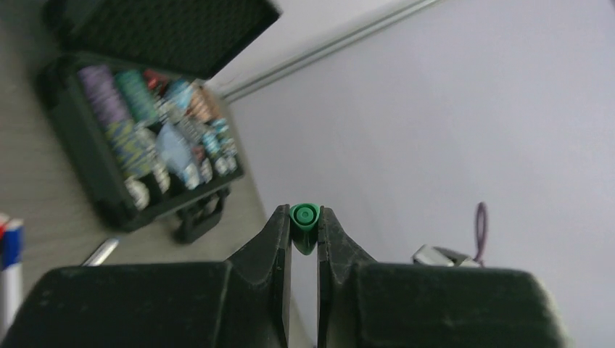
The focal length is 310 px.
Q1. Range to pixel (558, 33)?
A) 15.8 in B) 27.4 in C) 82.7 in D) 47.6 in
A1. B) 27.4 in

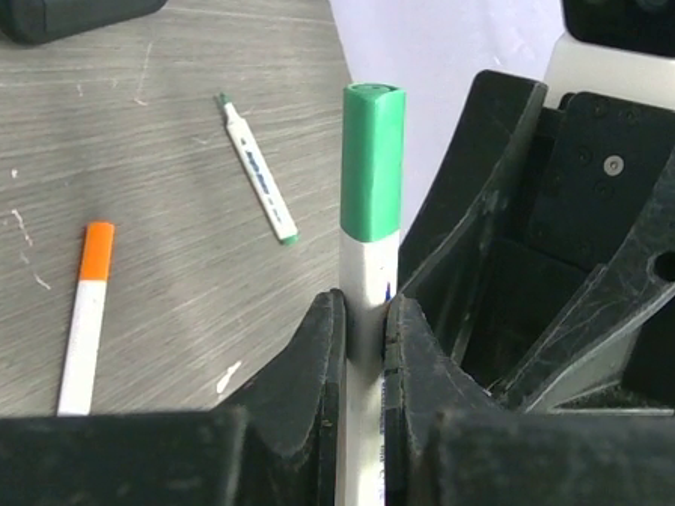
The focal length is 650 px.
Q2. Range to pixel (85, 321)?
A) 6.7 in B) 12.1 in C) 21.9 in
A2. B) 12.1 in

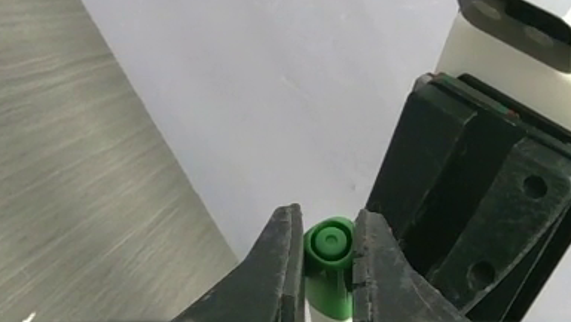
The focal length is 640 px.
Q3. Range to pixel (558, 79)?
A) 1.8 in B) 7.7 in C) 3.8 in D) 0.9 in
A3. B) 7.7 in

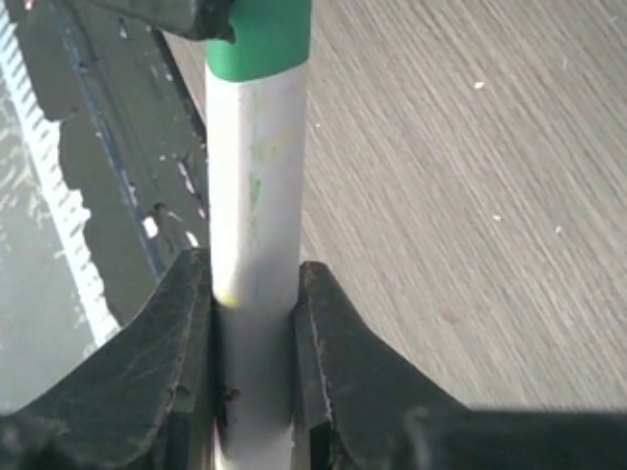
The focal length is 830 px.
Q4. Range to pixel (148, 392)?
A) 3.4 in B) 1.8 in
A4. A) 3.4 in

